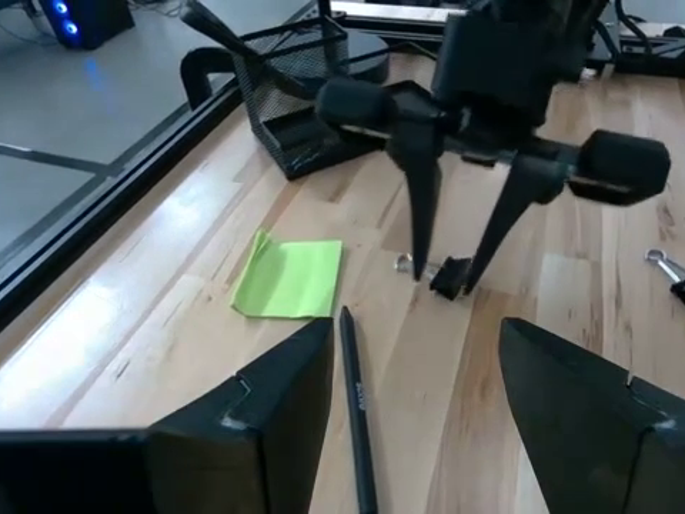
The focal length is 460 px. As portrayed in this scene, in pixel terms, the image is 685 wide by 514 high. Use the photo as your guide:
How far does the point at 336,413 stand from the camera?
0.281 metres

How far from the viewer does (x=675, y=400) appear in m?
0.062

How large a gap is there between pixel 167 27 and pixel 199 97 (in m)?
3.308

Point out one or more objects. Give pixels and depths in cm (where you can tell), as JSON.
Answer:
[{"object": "mesh organizer", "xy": [298, 97]}, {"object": "binder clip", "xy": [451, 279], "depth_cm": 33.1}]

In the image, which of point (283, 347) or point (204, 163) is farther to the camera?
point (204, 163)

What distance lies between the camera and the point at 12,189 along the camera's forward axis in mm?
2143

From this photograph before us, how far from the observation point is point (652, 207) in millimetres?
378

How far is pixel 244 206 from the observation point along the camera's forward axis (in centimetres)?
43.3

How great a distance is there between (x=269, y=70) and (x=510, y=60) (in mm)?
290

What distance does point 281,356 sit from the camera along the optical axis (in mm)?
84

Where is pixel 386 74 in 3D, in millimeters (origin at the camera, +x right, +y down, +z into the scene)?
(55, -229, 579)

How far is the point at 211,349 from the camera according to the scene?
32.5cm

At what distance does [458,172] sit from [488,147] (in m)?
0.193

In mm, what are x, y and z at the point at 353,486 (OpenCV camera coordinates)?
(6, 125, 250)

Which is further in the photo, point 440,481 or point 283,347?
point 440,481

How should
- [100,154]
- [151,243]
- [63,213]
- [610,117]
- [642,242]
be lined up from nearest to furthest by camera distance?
1. [642,242]
2. [151,243]
3. [610,117]
4. [63,213]
5. [100,154]

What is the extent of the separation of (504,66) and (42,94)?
322.7 cm

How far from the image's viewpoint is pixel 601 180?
0.231m
